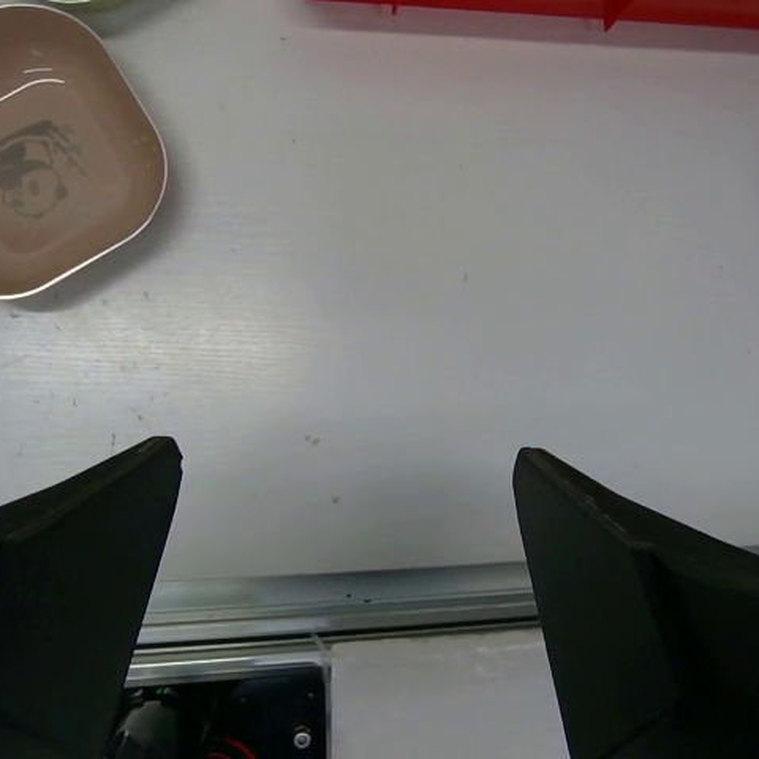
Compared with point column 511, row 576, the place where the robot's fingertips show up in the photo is higher.
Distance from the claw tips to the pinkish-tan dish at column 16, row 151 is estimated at 12.9 inches.
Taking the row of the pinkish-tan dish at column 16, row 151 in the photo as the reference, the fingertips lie below it.
